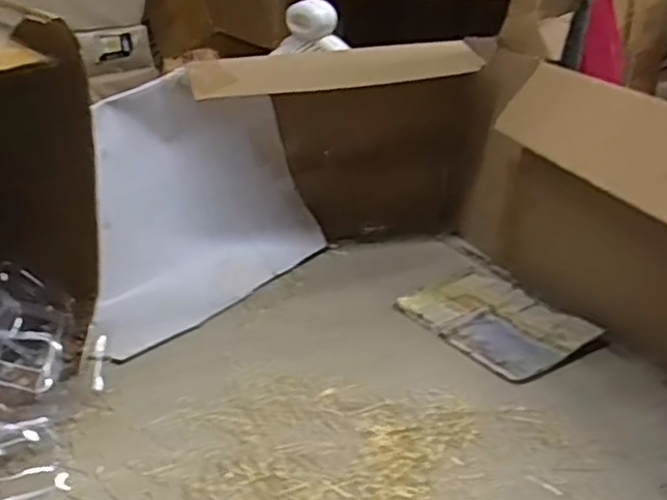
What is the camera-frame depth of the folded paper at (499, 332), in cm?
78.1
